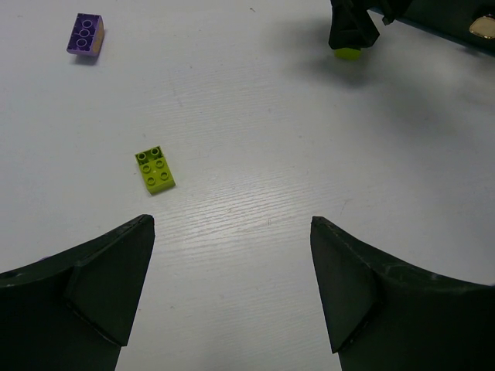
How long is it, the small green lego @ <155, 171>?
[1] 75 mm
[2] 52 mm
[2]
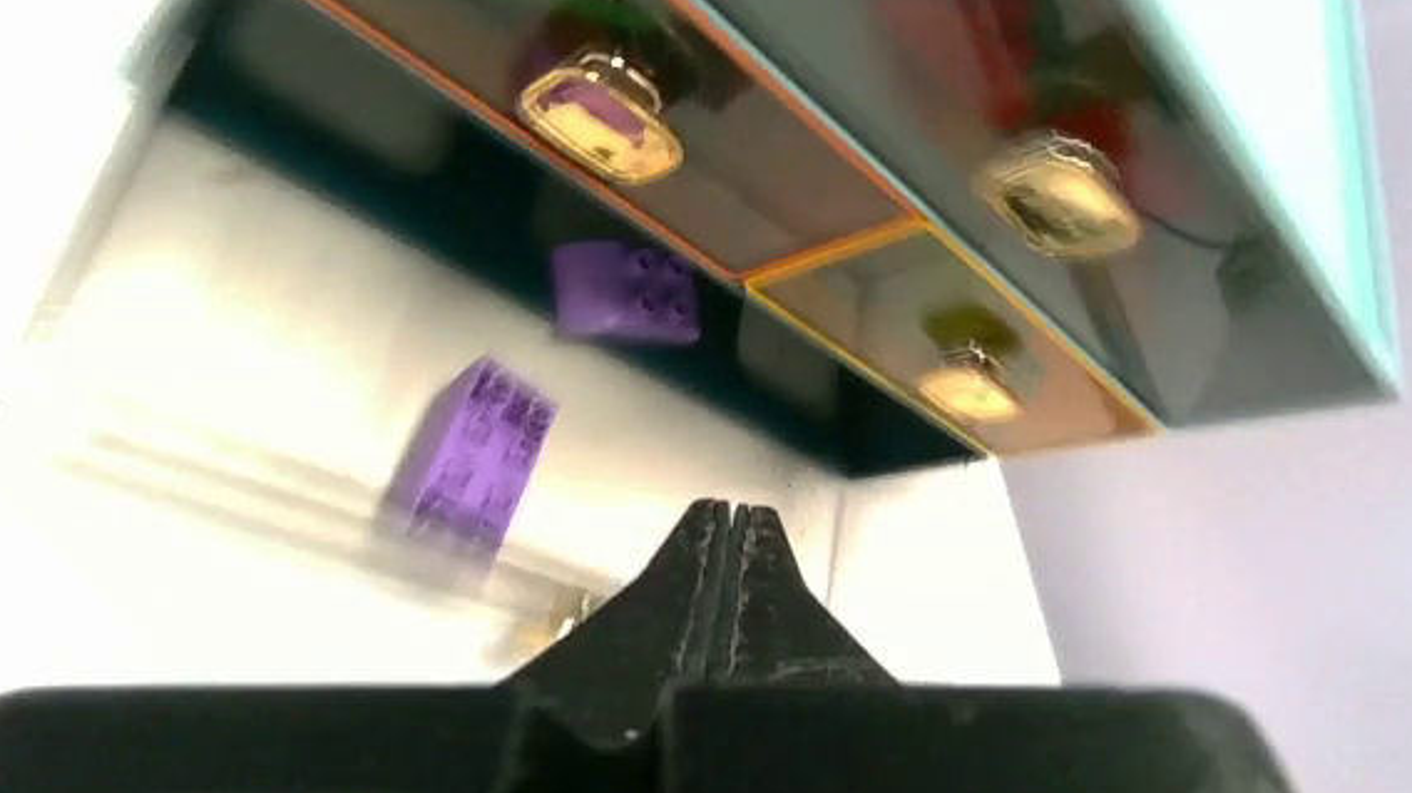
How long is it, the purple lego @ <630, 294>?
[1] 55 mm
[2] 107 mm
[1]
